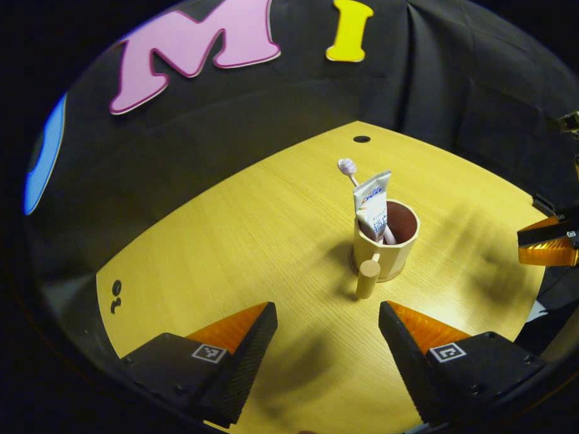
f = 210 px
> Identify the one closer to the camera: the point at (349, 112) or the point at (333, 362). Use a full sentence.
Of the point at (349, 112) and the point at (333, 362), the camera is closer to the point at (333, 362).
> the depth at the point at (419, 134)? Use a full sentence.
The camera's distance to the point at (419, 134) comes out to 27.2 in.
> Does the point at (306, 104) lie beyond 10 in of the camera? Write 1 for yes and 0 for no.
1
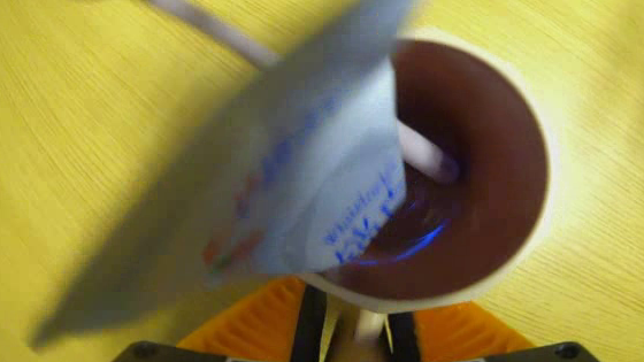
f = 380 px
> the depth at the point at (477, 94)? Use a full sentence.
The camera's distance to the point at (477, 94) comes out to 3.6 in.
> Does the point at (247, 21) lie beyond 10 in of the camera? Write 1 for yes and 0 for no.
0
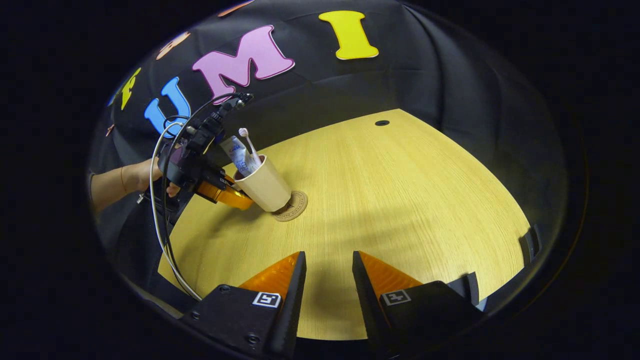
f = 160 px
> the depth at the point at (415, 150)? Use a full sentence.
The camera's distance to the point at (415, 150) comes out to 12.9 in.
> Does the point at (202, 185) lie beyond 22 in of the camera? Write 1 for yes and 0 for no.
0
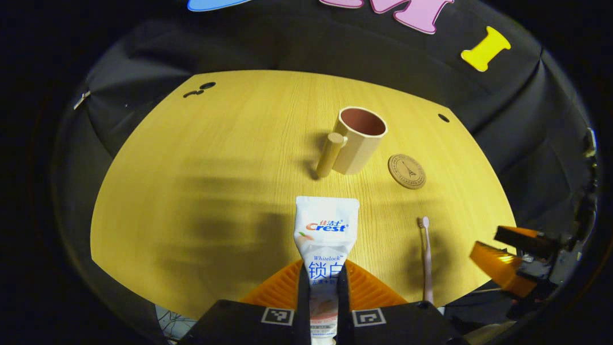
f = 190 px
> the depth at the point at (303, 56)? Use a full sentence.
The camera's distance to the point at (303, 56) comes out to 18.8 in.
> Does the point at (381, 176) lie beyond 20 in of the camera? Write 1 for yes and 0 for no.
0
